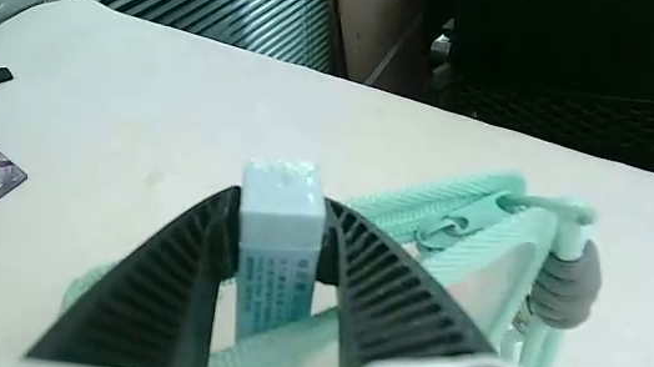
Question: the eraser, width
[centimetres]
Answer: About 1.7 centimetres.

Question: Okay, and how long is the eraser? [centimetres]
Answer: It's 3.9 centimetres long.

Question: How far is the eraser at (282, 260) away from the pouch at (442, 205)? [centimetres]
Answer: I get 7.8 centimetres.

